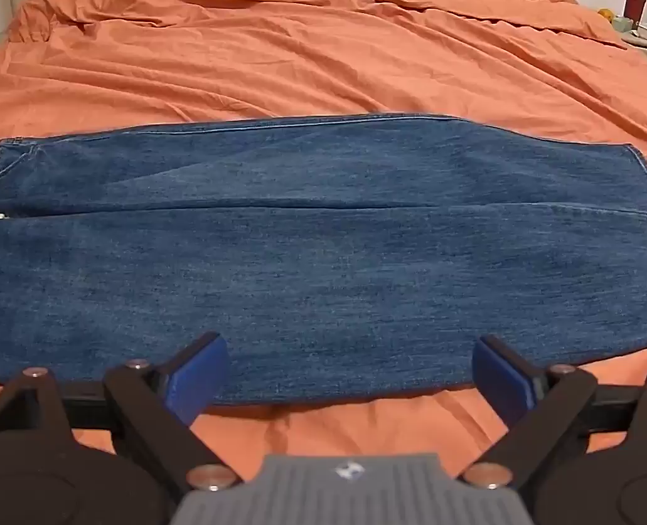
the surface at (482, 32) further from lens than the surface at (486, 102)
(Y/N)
Y

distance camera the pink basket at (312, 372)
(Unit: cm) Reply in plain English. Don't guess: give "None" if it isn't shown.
None

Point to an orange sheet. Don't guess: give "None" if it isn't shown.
(293, 58)

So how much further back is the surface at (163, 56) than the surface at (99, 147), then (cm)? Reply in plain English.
The surface at (163, 56) sits 22.3 cm further back.

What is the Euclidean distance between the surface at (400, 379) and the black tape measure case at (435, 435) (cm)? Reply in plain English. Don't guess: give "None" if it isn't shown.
None

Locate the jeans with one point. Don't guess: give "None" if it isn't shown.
(293, 239)

